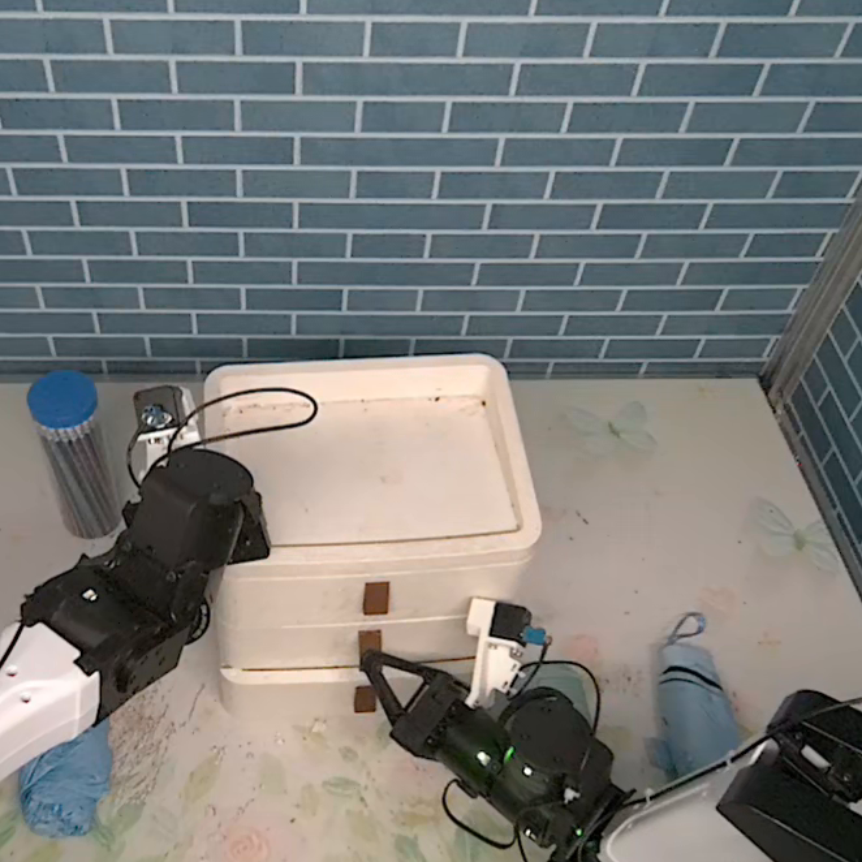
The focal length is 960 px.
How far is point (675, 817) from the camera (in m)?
0.597
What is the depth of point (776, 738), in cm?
54.9
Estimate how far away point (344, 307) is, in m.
1.190
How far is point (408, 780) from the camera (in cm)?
90.7
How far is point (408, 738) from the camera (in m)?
0.756
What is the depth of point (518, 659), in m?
0.795
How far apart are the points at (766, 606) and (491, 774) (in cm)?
46.7
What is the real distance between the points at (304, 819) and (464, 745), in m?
0.202
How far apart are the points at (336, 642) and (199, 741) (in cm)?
18.4
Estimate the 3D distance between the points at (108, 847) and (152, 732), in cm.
11.3
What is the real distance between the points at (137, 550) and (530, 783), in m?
0.328
